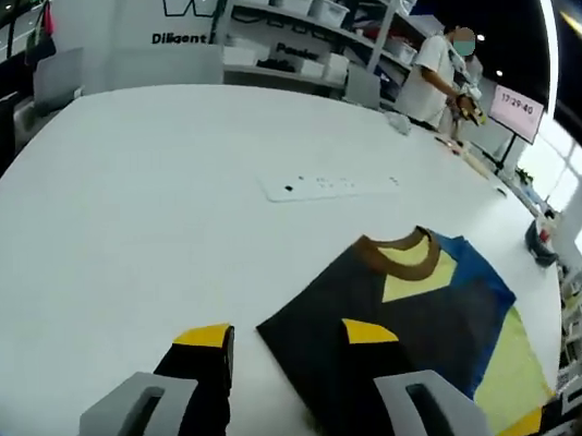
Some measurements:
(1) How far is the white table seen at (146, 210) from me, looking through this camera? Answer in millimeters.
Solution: Roughly 196 millimeters.
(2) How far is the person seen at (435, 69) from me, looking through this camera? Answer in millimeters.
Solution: Roughly 903 millimeters.
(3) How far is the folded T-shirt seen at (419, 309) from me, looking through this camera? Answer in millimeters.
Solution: Roughly 186 millimeters.
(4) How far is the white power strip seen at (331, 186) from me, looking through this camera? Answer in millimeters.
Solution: Roughly 314 millimeters.
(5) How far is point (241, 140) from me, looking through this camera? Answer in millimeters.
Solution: Roughly 356 millimeters.
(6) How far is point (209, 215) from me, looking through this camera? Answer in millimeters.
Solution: Roughly 216 millimeters.
